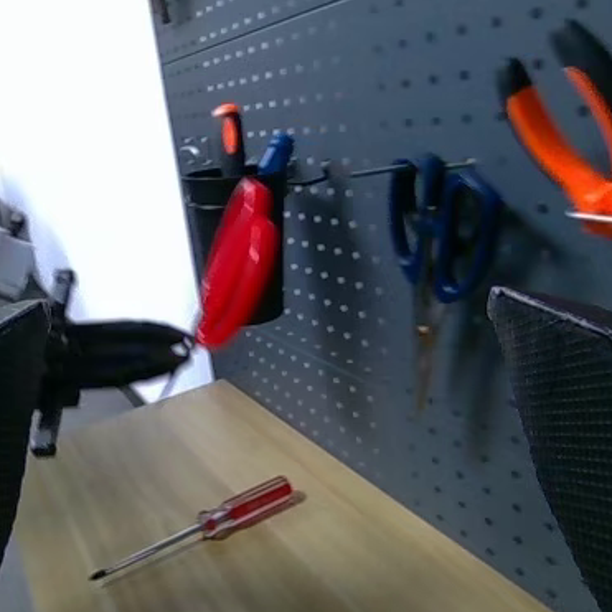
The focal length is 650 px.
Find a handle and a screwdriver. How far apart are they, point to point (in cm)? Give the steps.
Handle: pixel (464, 187), depth ~ 35.5 cm
Screwdriver: pixel (263, 500), depth ~ 55.8 cm
Offset in the image plane ~ 26.0 cm
Depth offset = 55.8 - 35.5 = 20.3 cm
Straight-line distance = sqrt(offset in the image plane**2 + depth offset**2) = sqrt(26.0**2 + 20.3**2) = 33.0 cm
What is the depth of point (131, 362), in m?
0.368
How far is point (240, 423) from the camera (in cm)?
72.2
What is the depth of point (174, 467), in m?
0.656
